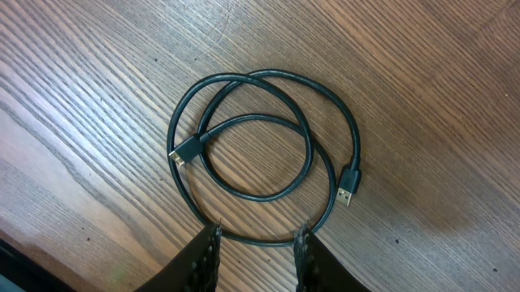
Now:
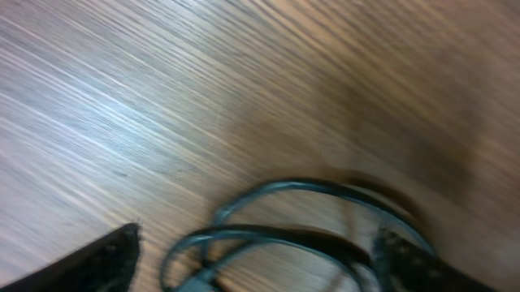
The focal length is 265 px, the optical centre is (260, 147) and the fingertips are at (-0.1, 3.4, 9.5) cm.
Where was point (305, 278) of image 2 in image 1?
[272, 156]
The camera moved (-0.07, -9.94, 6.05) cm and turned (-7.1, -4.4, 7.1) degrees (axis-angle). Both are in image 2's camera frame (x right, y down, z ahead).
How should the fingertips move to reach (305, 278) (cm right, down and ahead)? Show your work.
In image 1: (272, 156)
Lens distortion: small
Corrected for the turn = (272, 156) rotated by (7.1, 4.4, -7.1) degrees = (292, 120)
Shift in y = 120 - 278 = -158 px
Pixels from centre = 120 - 147 = -27 px
Depth = (focal length · move down - pixels from centre · move ahead) / shift = (265 · (-9.94) - (-27) · 6.05) / (-158) = (-2634.1 - (-163.35)) / (-158) = -2470.75 / (-158) = 15.6 cm
Right of the camera = (x - centre x) · depth / focal length = (305 - 260) · 15.6 / 265 = 2.6 cm
Down from the camera = (y - centre y) · depth / focal length = (278 - 147) · 15.6 / 265 = 7.7 cm
From the fingertips = (right, down, depth) - fingertips = (2.6, 7.7, 15.6) - (-0.1, 3.4, 9.5) = (2.7, 4.3, 6.1) cm
Between the fingers? no
